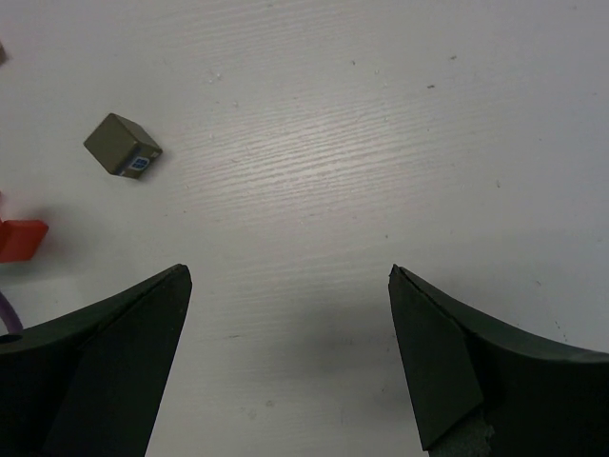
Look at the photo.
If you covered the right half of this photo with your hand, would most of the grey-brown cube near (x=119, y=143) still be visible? yes
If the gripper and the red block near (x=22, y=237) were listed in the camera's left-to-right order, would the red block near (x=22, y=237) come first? yes
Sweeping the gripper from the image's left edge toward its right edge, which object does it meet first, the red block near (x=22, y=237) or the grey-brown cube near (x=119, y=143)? the red block
